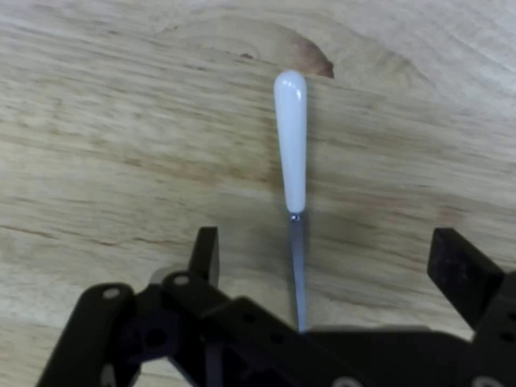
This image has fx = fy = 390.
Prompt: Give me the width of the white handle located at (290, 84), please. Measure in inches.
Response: 0.5 inches

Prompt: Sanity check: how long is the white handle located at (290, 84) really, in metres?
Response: 0.061 metres

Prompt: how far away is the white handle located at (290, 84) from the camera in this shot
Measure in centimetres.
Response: 16.1 centimetres

